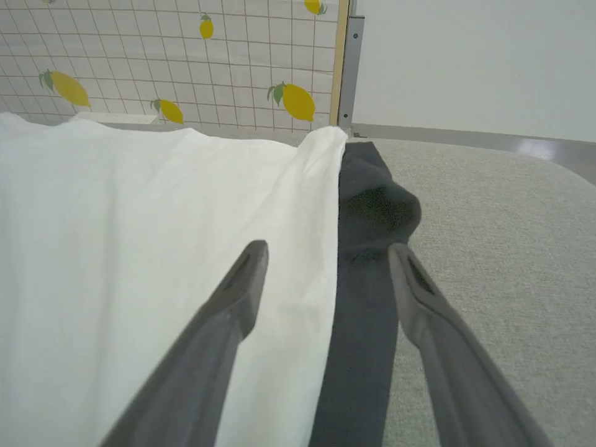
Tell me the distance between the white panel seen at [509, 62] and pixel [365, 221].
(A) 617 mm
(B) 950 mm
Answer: (B) 950 mm
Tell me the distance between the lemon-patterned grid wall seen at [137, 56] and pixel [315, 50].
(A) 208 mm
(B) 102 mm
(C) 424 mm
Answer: (C) 424 mm
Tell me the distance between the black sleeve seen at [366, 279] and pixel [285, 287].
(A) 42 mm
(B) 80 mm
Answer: (A) 42 mm
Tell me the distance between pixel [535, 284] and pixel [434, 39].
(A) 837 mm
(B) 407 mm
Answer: (A) 837 mm
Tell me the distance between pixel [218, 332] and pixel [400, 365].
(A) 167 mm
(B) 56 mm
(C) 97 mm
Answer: (C) 97 mm
